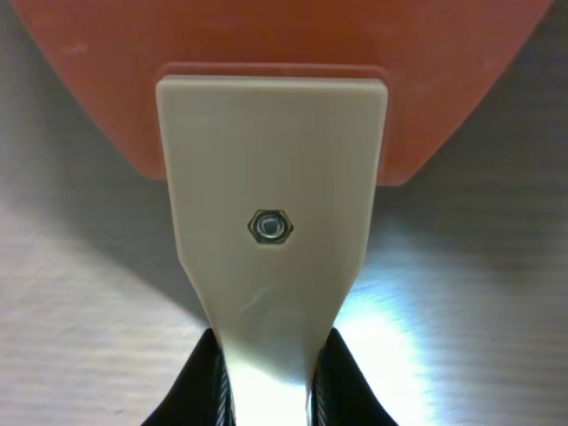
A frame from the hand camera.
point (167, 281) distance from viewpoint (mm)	96
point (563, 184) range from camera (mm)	79
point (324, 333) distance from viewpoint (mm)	76
